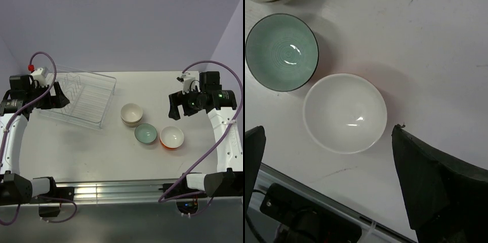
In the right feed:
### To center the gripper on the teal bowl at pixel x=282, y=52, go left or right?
left

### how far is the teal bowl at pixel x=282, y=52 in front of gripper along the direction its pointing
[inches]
approximately 8.6 inches

